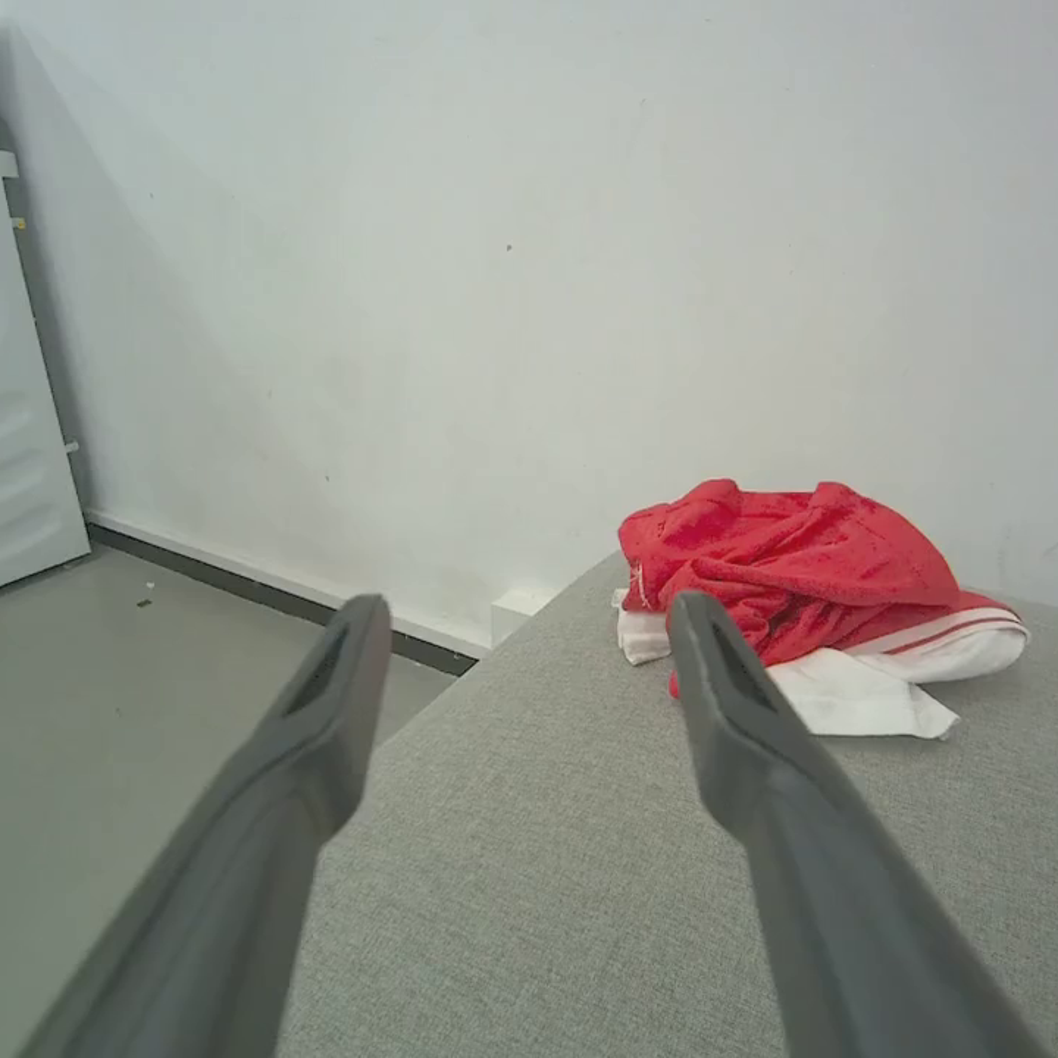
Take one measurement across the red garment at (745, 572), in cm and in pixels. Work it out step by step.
Real size: about 16.7 cm
Edge pixels: (633, 569), (953, 578)
Size in the image = sqrt((953 - 633)^2 + (578 - 569)^2) = 320 px
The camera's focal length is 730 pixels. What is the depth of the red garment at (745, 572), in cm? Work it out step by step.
Depth = focal length * real size / size in the image = 730 * 16.7 / 320 = 38.1 cm
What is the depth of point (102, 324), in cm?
121.1
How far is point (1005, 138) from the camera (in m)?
0.541
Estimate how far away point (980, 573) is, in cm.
65.5
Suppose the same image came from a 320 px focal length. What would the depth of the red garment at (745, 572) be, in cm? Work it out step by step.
Depth = focal length * real size / size in the image = 320 * 16.7 / 320 = 16.7 cm
